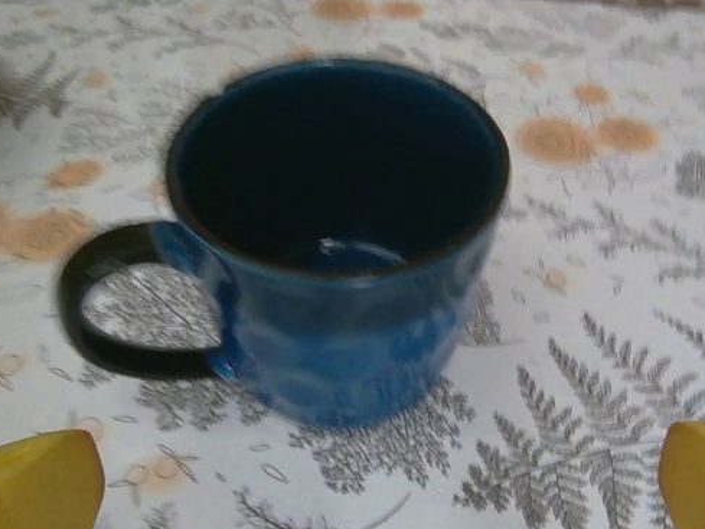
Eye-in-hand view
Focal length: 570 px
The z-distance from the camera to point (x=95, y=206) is 25 cm.
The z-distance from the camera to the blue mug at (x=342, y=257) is 22 cm.
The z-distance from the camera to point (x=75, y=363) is 20 cm.
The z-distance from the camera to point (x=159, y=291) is 22 cm.
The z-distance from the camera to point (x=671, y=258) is 23 cm.
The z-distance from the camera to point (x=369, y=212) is 20 cm.
